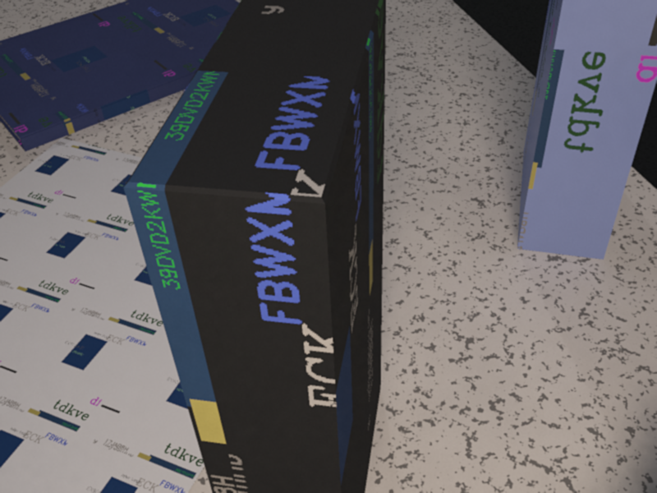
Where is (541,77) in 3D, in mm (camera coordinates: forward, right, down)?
(353, 105, -83)

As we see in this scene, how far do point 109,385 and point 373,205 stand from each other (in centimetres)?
17.0

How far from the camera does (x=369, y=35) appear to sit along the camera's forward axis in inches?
6.74

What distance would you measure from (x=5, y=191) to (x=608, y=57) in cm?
33.6

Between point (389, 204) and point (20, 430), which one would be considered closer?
point (20, 430)

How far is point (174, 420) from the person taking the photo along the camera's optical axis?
0.990 feet

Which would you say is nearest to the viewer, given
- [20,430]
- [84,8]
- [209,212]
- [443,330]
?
[209,212]

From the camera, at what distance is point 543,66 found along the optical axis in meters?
0.352

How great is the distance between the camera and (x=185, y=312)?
15.3 cm

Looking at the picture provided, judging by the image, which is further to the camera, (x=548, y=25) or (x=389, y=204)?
(x=389, y=204)

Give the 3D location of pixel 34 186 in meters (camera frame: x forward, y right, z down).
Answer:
(0.428, -0.175, -0.035)

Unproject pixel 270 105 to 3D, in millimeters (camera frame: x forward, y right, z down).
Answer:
(149, -12, -29)

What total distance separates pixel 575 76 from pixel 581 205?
69 mm

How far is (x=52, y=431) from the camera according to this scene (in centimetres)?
30.0

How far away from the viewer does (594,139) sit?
0.319 meters

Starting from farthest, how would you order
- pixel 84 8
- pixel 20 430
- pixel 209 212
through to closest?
pixel 84 8
pixel 20 430
pixel 209 212

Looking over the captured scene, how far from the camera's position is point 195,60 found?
1.696 feet

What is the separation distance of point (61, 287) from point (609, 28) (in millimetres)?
280

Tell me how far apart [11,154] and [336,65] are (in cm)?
35.7

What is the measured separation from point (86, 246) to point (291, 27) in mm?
248

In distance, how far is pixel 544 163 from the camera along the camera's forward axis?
33.3 cm

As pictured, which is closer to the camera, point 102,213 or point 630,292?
point 630,292

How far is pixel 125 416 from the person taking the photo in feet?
0.998
